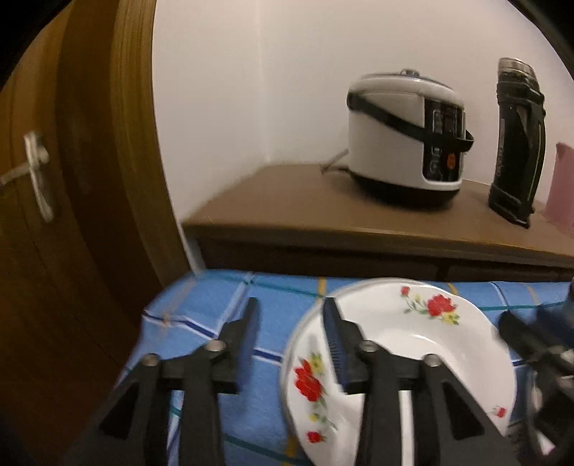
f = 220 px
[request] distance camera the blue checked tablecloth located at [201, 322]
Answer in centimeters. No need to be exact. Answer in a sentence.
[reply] Looking through the camera, the blue checked tablecloth located at [201, 322] is about 19 cm away.
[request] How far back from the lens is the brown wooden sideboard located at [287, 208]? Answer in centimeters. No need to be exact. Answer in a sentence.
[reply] The estimated depth of the brown wooden sideboard located at [287, 208] from the camera is 31 cm.
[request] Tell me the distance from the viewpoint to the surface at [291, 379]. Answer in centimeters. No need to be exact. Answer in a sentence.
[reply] Seen from the camera, the surface at [291, 379] lies at a depth of 12 cm.
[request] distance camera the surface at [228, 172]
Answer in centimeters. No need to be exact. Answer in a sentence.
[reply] The surface at [228, 172] lies at roughly 41 cm from the camera.
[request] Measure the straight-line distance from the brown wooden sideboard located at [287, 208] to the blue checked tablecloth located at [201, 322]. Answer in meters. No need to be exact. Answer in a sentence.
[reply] The straight-line distance between the brown wooden sideboard located at [287, 208] and the blue checked tablecloth located at [201, 322] is 0.19 m.
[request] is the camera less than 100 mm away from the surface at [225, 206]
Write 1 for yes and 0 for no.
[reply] 0
